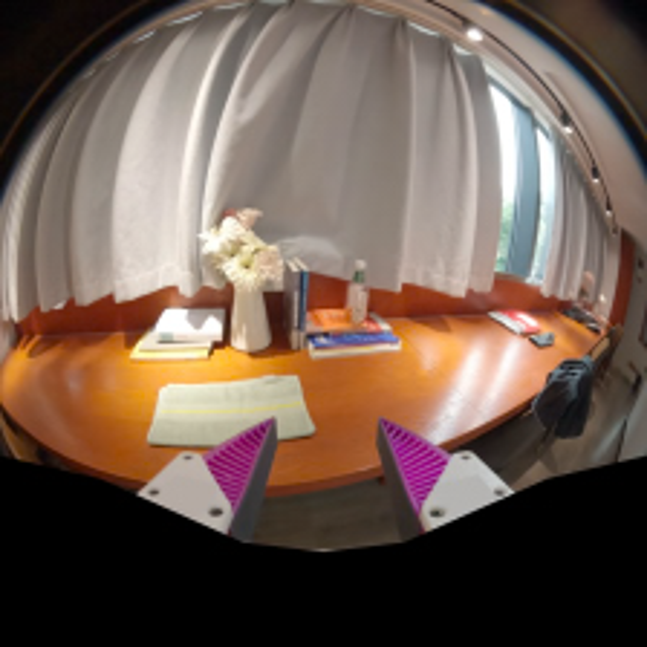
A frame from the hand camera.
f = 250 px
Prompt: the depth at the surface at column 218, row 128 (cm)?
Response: 48.0 centimetres

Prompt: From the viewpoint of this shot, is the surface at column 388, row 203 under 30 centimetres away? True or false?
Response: False

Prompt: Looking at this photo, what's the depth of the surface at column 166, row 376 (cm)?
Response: 57.3 centimetres

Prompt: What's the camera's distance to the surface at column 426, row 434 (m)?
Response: 0.474 metres

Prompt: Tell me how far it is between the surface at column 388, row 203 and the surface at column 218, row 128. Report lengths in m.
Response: 0.563 metres

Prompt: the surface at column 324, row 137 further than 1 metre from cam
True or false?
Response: False

